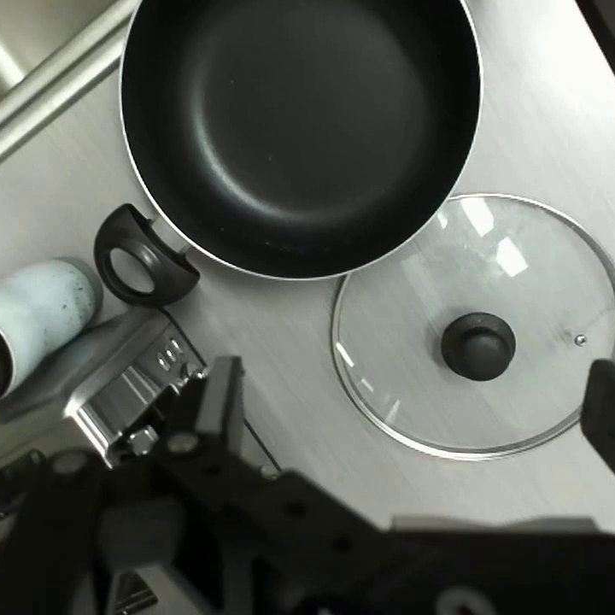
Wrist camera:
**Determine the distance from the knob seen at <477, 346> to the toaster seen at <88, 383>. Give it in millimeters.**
313 mm

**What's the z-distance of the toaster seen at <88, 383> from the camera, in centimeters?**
48.1 cm

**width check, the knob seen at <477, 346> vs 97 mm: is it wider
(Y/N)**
N

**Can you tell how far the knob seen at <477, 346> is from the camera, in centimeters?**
51.8 cm

